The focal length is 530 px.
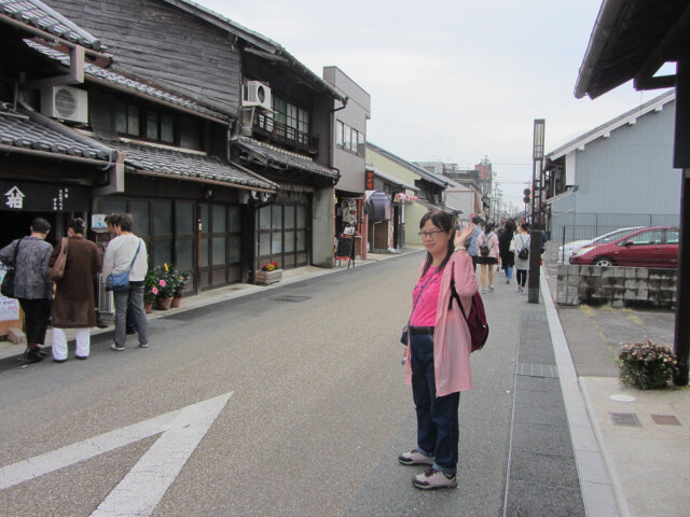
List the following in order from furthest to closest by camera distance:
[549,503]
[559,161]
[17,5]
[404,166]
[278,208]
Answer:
[404,166] > [559,161] > [278,208] > [17,5] > [549,503]

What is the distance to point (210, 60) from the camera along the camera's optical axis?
48.0 feet

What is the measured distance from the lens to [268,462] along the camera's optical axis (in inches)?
158

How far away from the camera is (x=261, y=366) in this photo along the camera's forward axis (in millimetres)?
6699

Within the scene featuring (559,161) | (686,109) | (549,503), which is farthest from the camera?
(559,161)

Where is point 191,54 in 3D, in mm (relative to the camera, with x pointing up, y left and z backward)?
(5551, 4174, -14359)

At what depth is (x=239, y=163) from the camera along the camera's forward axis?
14.5 metres

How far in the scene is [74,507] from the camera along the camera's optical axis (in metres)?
3.36

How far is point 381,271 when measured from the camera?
19.5 m

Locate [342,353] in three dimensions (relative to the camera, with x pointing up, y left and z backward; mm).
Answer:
(-1336, 38, -7398)

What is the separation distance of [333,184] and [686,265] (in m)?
16.1

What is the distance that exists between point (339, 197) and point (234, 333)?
16.8m

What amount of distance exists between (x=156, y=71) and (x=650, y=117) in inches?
882

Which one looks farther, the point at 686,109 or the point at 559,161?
the point at 559,161

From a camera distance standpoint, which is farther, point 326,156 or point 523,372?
point 326,156

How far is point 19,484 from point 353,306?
8271 mm

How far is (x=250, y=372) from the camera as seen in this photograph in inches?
254

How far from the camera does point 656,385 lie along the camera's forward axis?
5.52 m

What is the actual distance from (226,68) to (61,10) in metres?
4.28

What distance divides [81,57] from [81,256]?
12.2 ft

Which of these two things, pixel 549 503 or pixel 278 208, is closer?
pixel 549 503

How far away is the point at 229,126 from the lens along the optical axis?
558 inches

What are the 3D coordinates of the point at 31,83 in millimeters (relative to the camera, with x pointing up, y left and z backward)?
(3027, 5412, -9133)
